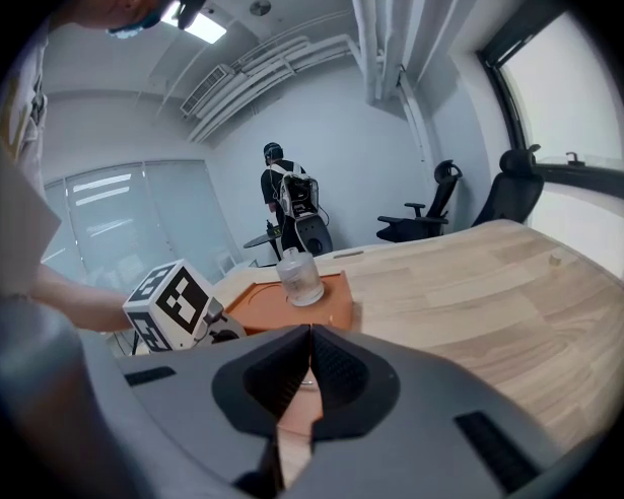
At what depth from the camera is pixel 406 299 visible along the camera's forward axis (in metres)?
0.282

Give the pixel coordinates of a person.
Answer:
[270,183]

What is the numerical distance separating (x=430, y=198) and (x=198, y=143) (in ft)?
12.107

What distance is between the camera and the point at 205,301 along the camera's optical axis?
0.158 meters

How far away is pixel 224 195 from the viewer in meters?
2.435

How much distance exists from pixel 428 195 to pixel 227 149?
2951 mm

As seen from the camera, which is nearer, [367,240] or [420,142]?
[420,142]

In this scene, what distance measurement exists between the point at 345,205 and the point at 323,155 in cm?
66.8

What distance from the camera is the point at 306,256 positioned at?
25.6 cm

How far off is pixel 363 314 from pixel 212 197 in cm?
304.7

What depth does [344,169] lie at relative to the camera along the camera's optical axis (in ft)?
5.478

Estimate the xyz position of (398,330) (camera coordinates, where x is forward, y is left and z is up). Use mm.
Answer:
(227, -149, -139)

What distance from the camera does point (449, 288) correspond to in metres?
0.251

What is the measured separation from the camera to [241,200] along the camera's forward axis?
2343 mm

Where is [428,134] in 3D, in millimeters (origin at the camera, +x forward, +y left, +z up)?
(1007, -1074, 1055)

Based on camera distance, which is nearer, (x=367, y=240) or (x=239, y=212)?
(x=367, y=240)

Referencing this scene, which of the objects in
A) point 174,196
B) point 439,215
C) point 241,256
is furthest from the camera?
point 241,256

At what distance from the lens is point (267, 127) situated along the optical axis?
1.745 metres

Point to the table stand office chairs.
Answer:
(516, 193)
